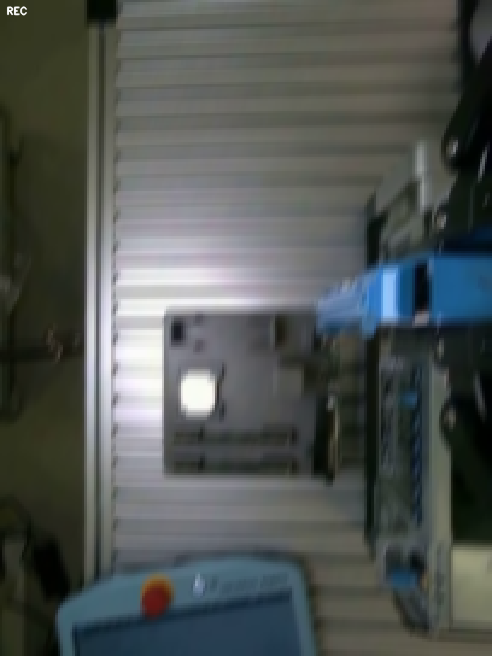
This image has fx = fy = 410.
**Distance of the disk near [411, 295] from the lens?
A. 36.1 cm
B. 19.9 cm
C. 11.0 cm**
C

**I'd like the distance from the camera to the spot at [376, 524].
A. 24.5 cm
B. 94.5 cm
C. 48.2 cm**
C

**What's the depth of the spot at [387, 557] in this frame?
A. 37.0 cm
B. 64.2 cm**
A

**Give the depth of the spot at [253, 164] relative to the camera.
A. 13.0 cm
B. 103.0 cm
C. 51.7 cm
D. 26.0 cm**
C

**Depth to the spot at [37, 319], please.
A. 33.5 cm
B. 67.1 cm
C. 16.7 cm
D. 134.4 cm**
D

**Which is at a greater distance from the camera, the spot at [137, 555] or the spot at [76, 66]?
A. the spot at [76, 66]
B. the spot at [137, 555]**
A

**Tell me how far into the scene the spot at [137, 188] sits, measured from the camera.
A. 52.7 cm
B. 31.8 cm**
A

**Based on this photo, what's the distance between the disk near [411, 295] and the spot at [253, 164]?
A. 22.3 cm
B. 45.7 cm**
B

